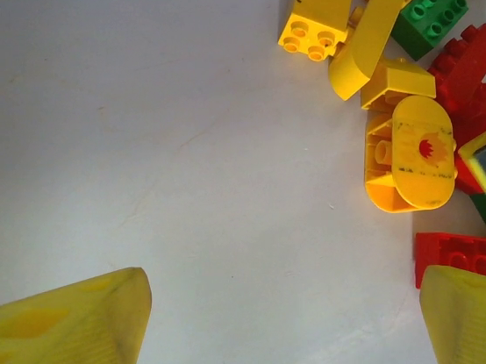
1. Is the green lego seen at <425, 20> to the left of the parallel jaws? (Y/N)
N
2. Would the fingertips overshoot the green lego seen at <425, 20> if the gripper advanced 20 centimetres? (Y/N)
Y
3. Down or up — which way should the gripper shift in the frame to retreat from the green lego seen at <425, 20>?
down
